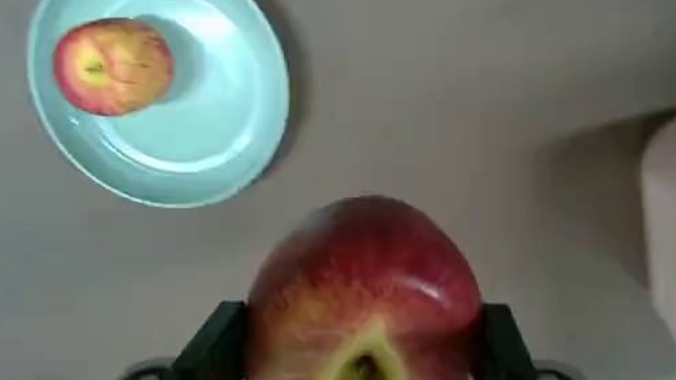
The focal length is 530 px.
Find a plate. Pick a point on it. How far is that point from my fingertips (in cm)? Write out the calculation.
Where the fingertips would meet: pixel (366, 321), depth ≈ 15.6 cm
Plate: pixel (185, 150), depth ≈ 42.3 cm
Forward = object depth − fingertip depth = 42.3 − 15.6 = 26.7 cm
Right of the fingertips ≈ -16.0 cm
Down from the fingertips ≈ -5.1 cm
Distance = √(forward² + right² + down²) = √(26.7² + (-16.0)² + (-5.1)²) = 31.5 cm
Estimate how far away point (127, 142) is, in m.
0.424
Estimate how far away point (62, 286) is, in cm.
47.5
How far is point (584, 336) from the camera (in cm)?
46.1
